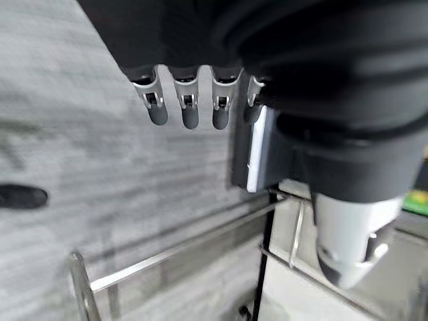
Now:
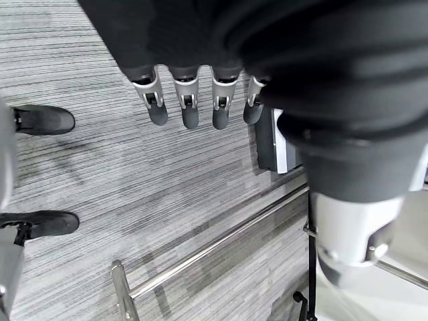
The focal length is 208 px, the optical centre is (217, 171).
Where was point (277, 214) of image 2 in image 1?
[239, 229]
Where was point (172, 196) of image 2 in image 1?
[148, 196]
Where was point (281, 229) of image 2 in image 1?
[239, 244]
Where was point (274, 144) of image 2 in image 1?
[248, 165]
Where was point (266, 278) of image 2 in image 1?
[219, 290]
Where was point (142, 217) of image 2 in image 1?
[113, 210]
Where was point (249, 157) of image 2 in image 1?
[224, 173]
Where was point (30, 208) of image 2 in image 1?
out of view
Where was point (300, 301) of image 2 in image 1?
[244, 316]
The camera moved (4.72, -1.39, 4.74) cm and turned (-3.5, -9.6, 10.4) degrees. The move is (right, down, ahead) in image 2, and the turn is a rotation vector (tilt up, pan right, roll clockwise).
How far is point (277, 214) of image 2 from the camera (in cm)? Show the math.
In image 1: (239, 229)
Lens distortion: small
With the camera's turn undone = (239, 229) rotated by (3.5, 9.6, -10.4) degrees = (284, 209)
Shift in x = 284 - 277 = 7 px, too small to triangulate
Estimated depth: about 103.0 cm
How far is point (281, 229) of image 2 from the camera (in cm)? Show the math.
In image 1: (239, 244)
Lens distortion: small
With the camera's turn undone = (239, 244) rotated by (3.5, 9.6, -10.4) degrees = (286, 224)
Shift in x = 286 - 281 = 5 px, too small to triangulate
Estimated depth: about 107.5 cm
